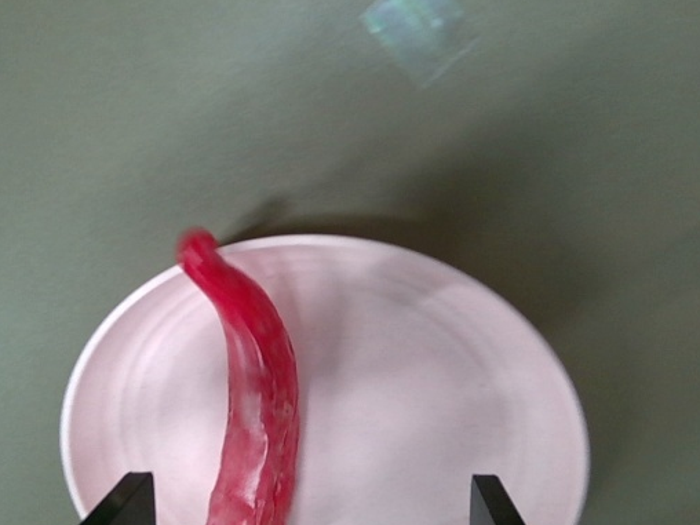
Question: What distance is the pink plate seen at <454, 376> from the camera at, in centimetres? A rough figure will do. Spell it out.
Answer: twenty centimetres

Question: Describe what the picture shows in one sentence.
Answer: A long, curved, shiny red object resembling a chili pepper lies across a pale pink plate on a grey-green surface, with two dark gripper tips at the bottom edge.

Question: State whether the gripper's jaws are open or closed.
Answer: Open

